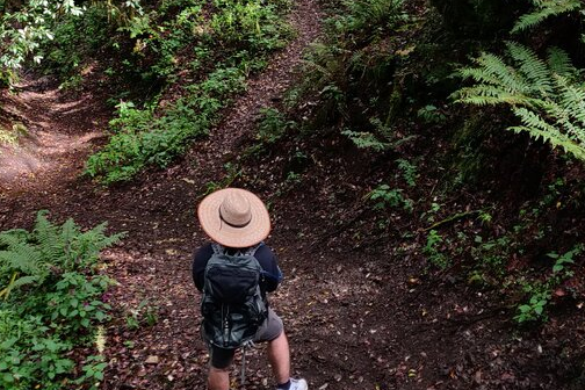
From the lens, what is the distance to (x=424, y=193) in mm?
6161

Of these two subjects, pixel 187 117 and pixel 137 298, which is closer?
pixel 137 298

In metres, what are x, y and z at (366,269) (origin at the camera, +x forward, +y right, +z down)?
(5.84, 0.89, 0.92)

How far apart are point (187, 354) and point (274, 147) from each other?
4.87m

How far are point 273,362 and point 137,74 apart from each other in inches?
489

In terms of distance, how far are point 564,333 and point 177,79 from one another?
11361 mm

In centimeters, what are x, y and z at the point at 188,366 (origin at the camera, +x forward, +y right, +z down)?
(485, -110, 181)

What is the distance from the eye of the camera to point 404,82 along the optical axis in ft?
24.1

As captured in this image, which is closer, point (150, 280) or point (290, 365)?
point (290, 365)

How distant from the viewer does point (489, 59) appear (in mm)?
5485

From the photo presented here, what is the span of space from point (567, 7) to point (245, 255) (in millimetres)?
4395

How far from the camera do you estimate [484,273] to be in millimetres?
4793

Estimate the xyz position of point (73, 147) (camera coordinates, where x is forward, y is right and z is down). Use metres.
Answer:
(12.45, -5.96, -1.28)

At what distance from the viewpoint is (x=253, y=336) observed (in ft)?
11.7

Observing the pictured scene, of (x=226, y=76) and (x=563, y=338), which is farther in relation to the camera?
(x=226, y=76)

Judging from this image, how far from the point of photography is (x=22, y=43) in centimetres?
999

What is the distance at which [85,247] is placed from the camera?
6362 mm

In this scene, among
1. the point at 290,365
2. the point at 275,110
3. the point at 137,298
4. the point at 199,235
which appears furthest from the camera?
the point at 275,110

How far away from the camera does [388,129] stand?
712 centimetres

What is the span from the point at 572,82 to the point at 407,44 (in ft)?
10.2

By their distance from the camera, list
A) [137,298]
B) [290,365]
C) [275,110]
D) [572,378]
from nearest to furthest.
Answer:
[572,378]
[290,365]
[137,298]
[275,110]

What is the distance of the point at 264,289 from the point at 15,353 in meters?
2.97

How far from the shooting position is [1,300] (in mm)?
5806
